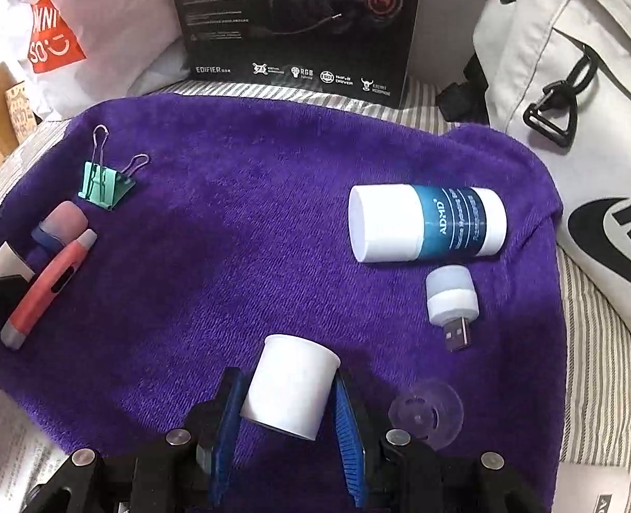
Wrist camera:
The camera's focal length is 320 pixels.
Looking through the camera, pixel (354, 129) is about 6.9 in away.
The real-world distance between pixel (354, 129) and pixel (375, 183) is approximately 1.3 in.
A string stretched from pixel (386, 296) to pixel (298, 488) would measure 3.6 in.
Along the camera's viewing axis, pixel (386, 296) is 5.7 in out.
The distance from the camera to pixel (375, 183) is 7.1 in.
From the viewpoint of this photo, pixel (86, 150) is 7.6 in away.
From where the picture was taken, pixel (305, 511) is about 3.6 in away.
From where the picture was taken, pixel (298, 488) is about 3.9 in away.
